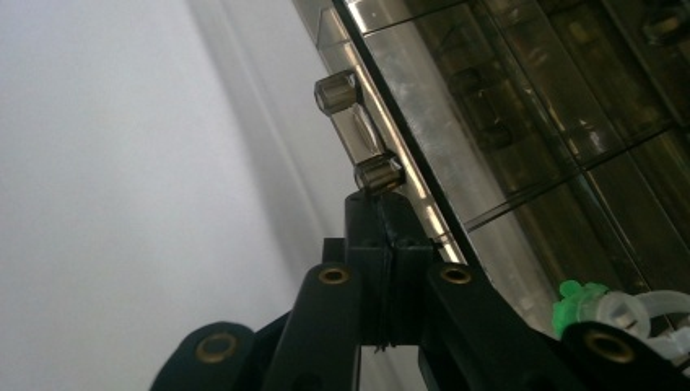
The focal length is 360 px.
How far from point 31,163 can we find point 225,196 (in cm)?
7.0

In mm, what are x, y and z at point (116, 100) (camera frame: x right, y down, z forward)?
(-90, -37, 138)

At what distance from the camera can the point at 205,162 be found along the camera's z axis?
0.454 ft

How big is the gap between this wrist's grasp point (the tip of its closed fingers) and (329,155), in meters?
0.044

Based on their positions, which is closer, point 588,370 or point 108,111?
point 588,370

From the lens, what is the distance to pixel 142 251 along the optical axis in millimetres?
128

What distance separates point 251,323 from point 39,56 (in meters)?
0.132

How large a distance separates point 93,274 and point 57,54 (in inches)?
3.48

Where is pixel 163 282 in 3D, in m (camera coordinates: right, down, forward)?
(-0.065, 0.031, 0.127)

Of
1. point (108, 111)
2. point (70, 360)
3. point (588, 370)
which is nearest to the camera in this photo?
point (588, 370)

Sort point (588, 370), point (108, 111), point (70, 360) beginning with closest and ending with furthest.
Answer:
point (588, 370), point (70, 360), point (108, 111)

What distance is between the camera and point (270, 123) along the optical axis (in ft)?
0.479

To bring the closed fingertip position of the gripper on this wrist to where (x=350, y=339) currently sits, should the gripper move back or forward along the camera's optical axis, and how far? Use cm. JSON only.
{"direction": "back", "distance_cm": 6.1}

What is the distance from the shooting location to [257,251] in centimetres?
13.4

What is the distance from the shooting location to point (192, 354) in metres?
0.051

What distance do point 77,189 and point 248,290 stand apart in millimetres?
73

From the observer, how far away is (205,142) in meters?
0.140

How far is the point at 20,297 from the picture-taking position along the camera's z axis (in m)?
0.119

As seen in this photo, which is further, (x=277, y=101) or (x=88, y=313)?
(x=277, y=101)

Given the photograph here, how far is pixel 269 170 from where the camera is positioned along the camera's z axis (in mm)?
142

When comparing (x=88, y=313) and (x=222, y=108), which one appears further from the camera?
(x=222, y=108)

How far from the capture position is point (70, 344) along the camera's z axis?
11.8 cm

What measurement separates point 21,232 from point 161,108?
6.5cm

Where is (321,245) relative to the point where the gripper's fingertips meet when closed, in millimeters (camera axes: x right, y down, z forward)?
(-18, 13, 25)

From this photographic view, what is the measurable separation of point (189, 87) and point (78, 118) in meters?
0.042

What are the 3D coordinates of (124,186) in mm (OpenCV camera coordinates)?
(-82, -3, 132)

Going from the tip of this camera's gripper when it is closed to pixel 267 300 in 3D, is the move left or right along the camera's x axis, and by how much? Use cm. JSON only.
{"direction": "left", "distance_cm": 3.7}
